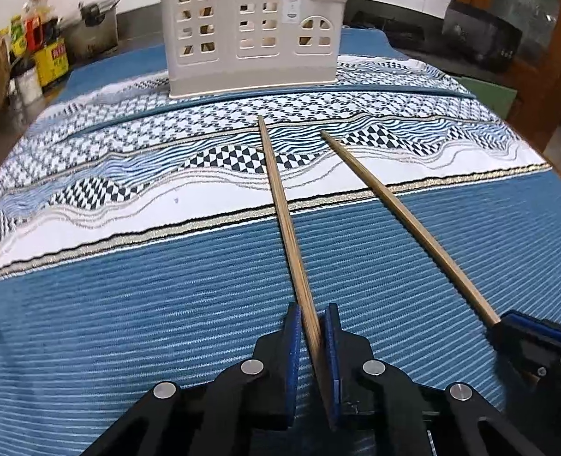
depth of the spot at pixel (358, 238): 0.159 metres
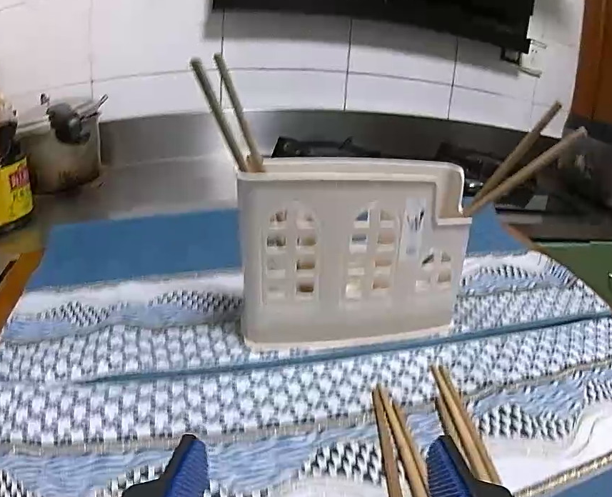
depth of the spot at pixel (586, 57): 1.217 metres
